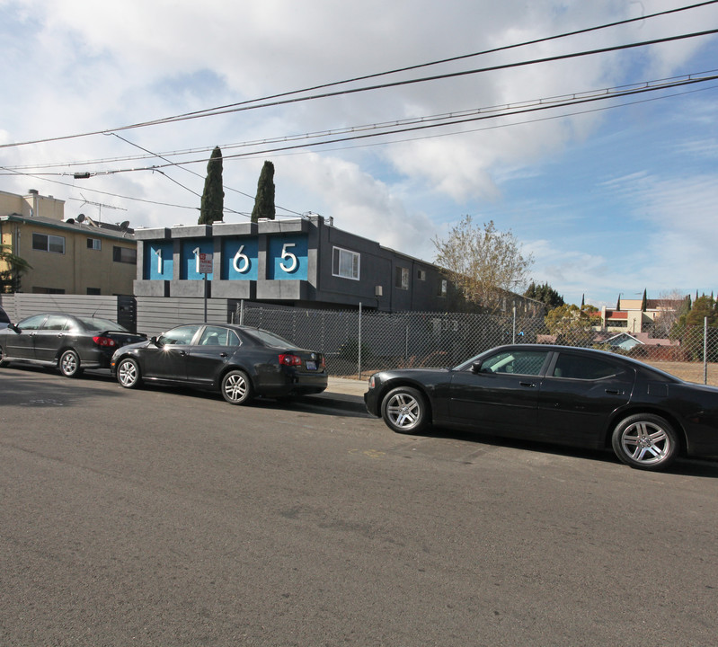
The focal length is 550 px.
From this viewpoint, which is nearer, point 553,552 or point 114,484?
point 553,552

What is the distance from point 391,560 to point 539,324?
84.3ft

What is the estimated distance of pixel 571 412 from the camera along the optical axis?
21.7 feet

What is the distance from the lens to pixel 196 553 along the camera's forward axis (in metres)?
3.51

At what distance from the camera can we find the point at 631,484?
5613mm

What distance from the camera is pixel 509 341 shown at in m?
19.2

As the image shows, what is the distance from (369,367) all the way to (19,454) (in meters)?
12.7

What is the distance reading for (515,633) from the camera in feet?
9.16

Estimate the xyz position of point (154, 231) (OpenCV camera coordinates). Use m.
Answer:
(-9.40, -4.23, 25.34)

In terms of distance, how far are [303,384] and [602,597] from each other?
6.83m

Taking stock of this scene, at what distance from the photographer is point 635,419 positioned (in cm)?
635

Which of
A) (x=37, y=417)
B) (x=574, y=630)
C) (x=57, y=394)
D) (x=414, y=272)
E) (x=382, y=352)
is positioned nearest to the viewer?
(x=574, y=630)

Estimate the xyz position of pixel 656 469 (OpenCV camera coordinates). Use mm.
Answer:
(3342, 1641, 6203)

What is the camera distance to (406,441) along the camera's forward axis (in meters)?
7.21

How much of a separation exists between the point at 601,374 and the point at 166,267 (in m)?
22.8

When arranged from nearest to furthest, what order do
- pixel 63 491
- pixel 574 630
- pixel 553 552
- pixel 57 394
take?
1. pixel 574 630
2. pixel 553 552
3. pixel 63 491
4. pixel 57 394

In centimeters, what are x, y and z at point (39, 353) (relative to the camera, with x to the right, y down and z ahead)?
(-735, 69, 1269)

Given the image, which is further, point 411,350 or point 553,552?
point 411,350

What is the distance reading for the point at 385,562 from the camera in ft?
11.5

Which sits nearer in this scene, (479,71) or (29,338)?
(479,71)

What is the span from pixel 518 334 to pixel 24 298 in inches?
783

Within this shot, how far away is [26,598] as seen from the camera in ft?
9.53

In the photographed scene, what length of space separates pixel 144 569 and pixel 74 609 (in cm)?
48
